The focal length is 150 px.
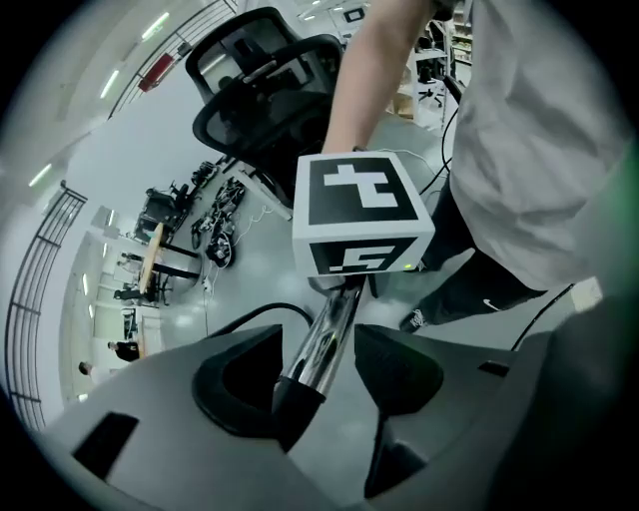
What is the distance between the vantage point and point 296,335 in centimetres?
110.3

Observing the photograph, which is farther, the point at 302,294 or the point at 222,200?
the point at 222,200

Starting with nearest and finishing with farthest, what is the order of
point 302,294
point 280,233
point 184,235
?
point 302,294, point 280,233, point 184,235

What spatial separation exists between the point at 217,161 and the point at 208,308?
3.472 m

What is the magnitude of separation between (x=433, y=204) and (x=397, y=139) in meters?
0.885

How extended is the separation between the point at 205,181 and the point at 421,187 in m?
4.268

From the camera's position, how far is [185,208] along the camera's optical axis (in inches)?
116.84

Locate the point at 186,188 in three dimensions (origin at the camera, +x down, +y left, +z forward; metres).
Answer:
(-1.467, 3.073, 2.637)

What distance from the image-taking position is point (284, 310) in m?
1.208

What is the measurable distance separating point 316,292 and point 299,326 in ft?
1.014

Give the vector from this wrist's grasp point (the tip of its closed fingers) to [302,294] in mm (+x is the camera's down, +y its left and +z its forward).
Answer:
(295, 155, 1077)

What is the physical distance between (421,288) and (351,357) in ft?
2.192

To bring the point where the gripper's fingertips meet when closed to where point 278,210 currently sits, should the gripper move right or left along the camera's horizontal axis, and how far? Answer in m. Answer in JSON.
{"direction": "left", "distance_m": 0.387}

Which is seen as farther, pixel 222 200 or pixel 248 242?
pixel 222 200

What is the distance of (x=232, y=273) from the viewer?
5.277ft

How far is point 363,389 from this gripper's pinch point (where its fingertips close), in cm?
116.6

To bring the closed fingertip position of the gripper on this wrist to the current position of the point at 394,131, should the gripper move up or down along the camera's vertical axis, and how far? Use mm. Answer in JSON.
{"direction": "up", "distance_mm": 1407}

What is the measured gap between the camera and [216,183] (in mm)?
2720

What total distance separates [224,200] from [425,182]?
8.299 feet

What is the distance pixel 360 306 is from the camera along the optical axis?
0.991 metres

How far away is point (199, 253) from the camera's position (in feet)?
6.955

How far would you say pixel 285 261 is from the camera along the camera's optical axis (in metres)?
1.347

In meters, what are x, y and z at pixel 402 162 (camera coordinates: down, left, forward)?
(-0.827, -0.760, 1.169)

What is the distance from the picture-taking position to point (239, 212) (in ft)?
6.338

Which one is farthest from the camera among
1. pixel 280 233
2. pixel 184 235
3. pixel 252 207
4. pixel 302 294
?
pixel 184 235

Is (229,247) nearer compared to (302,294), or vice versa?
(302,294)

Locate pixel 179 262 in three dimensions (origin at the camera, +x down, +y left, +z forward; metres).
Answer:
(0.232, 2.932, 2.467)
